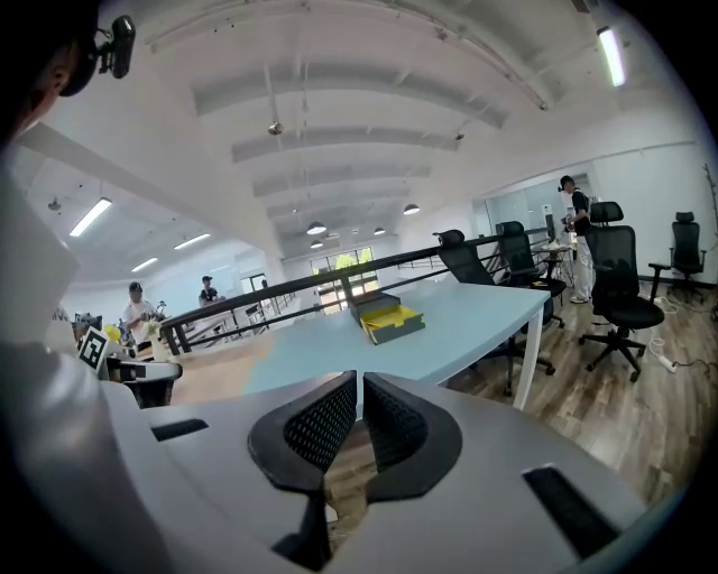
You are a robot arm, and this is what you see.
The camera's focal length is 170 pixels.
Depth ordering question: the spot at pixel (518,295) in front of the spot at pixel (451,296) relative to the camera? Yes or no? yes
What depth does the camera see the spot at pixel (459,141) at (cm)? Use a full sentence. From the lens, the spot at pixel (459,141) is about 340.8cm away.
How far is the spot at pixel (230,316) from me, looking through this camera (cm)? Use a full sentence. The spot at pixel (230,316) has a depth from the camera of 209.6cm.
